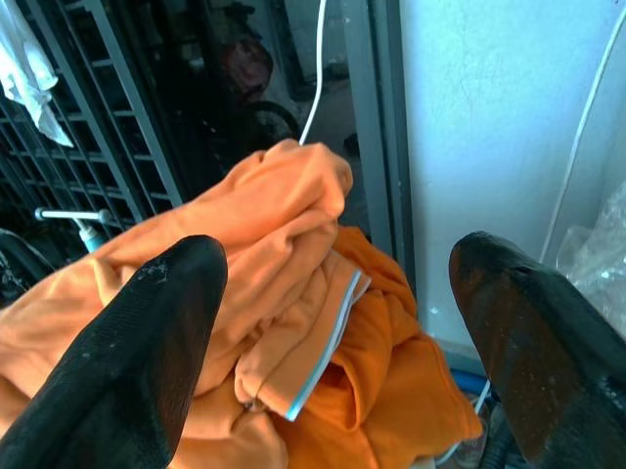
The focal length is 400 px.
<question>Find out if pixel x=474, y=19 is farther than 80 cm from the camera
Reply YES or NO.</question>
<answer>NO</answer>
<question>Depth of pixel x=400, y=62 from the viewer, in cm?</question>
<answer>65.3 cm</answer>
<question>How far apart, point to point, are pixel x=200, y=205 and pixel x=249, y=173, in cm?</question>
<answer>3.8 cm</answer>
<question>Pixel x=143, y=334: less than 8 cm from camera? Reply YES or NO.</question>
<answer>YES</answer>
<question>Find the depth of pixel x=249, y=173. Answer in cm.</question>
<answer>24.9 cm</answer>
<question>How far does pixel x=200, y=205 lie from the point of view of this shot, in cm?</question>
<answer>23.2 cm</answer>
